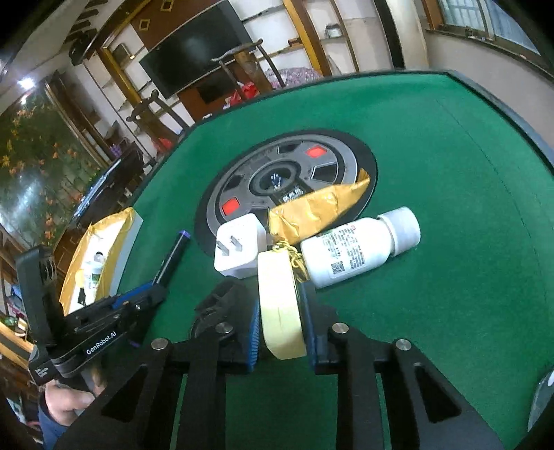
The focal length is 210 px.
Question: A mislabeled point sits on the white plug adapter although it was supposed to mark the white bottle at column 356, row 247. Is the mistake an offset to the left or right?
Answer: left

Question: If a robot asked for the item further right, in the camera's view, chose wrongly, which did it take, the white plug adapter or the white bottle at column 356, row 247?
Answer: the white plug adapter

